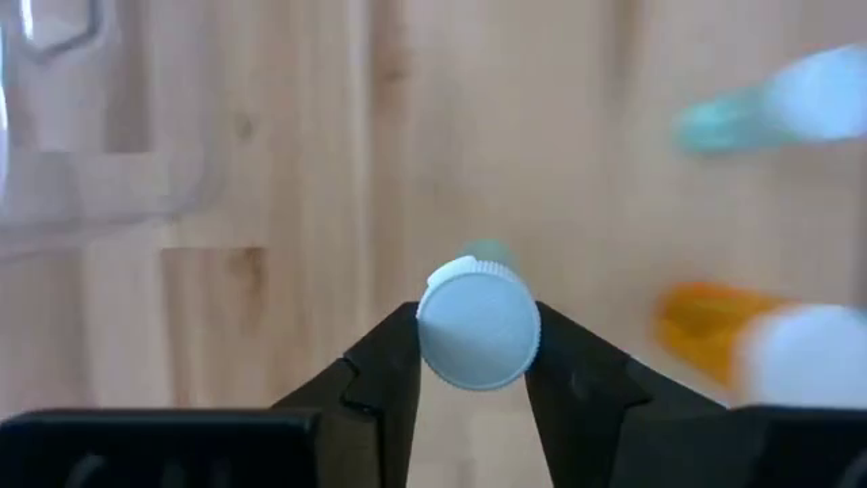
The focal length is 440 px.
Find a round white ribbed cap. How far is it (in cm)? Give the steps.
Pixel: (477, 326)
Endpoints: (424, 358), (528, 289)
Apparent size = sqrt((528 - 424)^2 + (358 - 289)^2) = 125 px
Real size ≈ 2.6 cm
Distance from the camera = focal length * real size / apparent size = 440 * 2.6 / 125 = 9.2 cm
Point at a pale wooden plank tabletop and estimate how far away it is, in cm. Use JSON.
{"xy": [271, 161], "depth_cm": 18.1}
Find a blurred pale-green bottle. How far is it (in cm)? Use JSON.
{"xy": [785, 105], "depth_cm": 13.1}
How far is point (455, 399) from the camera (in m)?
0.199
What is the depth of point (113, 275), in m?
0.182
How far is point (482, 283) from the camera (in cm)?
8.8
